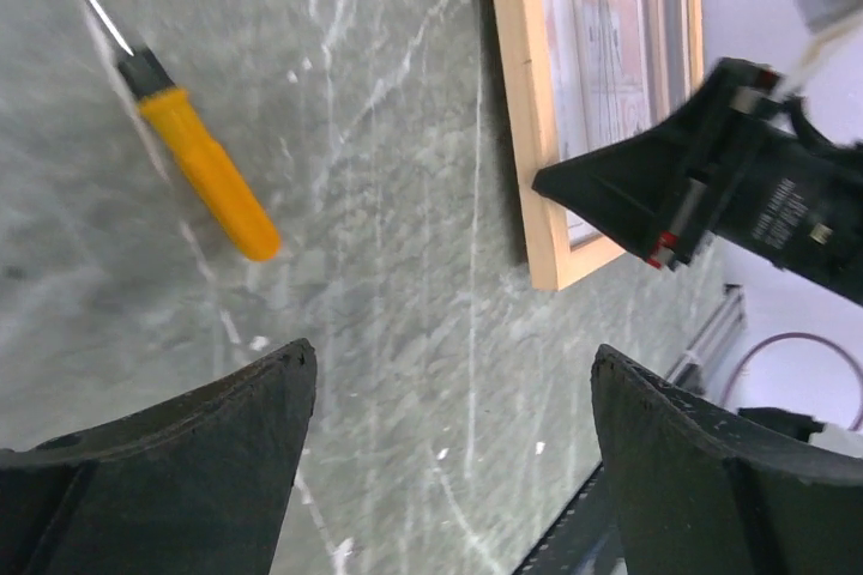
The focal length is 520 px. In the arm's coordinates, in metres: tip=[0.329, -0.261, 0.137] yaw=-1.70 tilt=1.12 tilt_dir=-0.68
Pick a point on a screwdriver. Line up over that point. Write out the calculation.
Screwdriver: at (162, 96)
Going straight down, the gripper lands at: (261, 325)
Error right in the picture ≈ -0.046 m
Error up in the picture ≈ 0.086 m
Picture right, in the arm's axes = (cos(yaw), sin(yaw)) = (cos(-1.70), sin(-1.70)) = (-0.129, -0.992)
Picture up, in the arm's axes = (-sin(yaw), cos(yaw)) = (0.992, -0.129)
Move = error right × picture right + error up × picture up = -0.046 × (-0.129, -0.992) + 0.086 × (0.992, -0.129) = (0.091, 0.035) m
New position = tip + move = (0.329, -0.261) + (0.091, 0.035) = (0.420, -0.226) m
Distance to move = √(0.091² + 0.035²) = 0.097 m
Lined up before moving (within 0.02 m)? 0.097 ≥ 0.02, so no
